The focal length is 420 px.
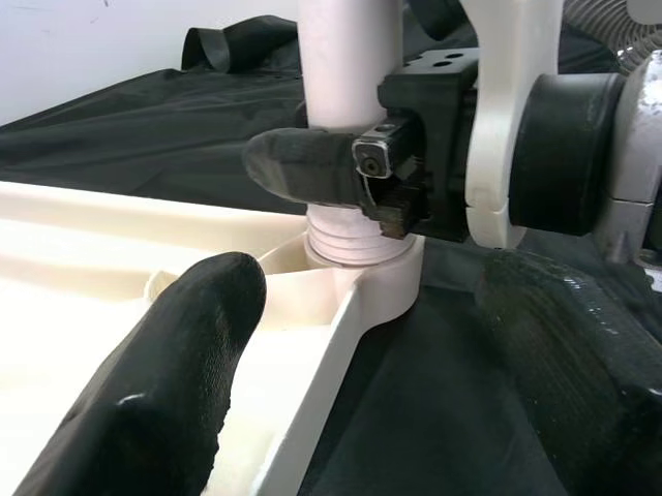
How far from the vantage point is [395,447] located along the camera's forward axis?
0.485 ft

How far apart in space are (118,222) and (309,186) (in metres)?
0.136

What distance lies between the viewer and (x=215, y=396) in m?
0.073

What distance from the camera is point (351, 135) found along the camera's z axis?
0.127 meters

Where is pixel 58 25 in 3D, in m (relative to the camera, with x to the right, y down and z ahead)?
(-0.321, -0.255, 0.486)

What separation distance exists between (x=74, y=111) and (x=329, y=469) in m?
0.490

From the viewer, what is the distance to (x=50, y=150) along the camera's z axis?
0.370m

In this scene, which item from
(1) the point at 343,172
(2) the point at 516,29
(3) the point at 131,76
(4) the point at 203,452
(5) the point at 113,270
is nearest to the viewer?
(4) the point at 203,452

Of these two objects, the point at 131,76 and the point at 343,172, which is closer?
the point at 343,172

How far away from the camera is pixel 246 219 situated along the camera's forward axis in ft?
0.652

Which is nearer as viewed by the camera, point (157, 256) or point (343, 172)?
point (343, 172)

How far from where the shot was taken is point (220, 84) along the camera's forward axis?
20.40 inches

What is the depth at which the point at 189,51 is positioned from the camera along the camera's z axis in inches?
23.13

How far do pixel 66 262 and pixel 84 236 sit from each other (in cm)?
2.1

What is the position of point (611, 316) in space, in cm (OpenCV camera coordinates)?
(4.3, 1.1, 6.5)

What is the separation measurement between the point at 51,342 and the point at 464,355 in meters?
0.181

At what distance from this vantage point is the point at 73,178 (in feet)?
1.085

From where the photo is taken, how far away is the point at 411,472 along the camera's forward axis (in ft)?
0.461

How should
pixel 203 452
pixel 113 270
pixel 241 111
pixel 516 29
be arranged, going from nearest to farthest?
pixel 203 452
pixel 516 29
pixel 113 270
pixel 241 111

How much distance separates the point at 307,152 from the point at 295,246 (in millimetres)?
66

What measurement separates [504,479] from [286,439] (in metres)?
0.074

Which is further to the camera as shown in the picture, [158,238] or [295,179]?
[158,238]

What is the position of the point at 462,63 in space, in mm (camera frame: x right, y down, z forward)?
(35, -50, 115)
